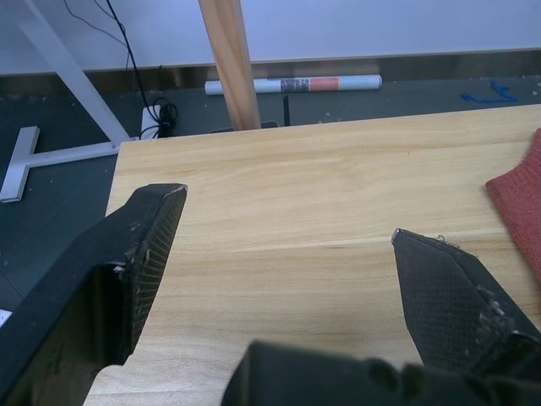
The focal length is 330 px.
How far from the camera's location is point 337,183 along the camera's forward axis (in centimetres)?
23.0

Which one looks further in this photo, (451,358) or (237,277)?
(237,277)

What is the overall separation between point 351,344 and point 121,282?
14.7 cm

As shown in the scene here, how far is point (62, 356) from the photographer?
6.5 cm

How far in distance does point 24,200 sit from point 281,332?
129.9cm

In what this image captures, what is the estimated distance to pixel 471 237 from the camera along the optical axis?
192mm

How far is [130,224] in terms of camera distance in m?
0.07

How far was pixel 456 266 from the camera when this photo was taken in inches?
2.95

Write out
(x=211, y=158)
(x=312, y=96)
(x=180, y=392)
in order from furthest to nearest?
1. (x=312, y=96)
2. (x=211, y=158)
3. (x=180, y=392)

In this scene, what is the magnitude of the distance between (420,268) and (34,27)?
85.9 centimetres

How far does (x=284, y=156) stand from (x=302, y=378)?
213 mm

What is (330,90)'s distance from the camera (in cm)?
110.7

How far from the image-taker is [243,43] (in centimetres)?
24.6

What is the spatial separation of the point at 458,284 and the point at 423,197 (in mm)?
149

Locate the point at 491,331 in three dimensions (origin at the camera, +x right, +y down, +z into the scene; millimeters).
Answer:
(43, 25, 63)

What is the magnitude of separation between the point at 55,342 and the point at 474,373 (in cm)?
8.3

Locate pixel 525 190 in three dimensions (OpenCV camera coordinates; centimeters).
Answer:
(14.5, -0.7, 18.7)

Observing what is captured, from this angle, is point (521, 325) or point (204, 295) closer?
point (521, 325)

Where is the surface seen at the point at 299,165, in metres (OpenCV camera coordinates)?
(0.021, -0.028, 0.246)

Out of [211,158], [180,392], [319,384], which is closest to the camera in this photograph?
[319,384]

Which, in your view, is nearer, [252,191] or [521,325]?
[521,325]

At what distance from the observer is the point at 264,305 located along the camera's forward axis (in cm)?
19.6

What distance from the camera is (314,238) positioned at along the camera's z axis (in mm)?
213
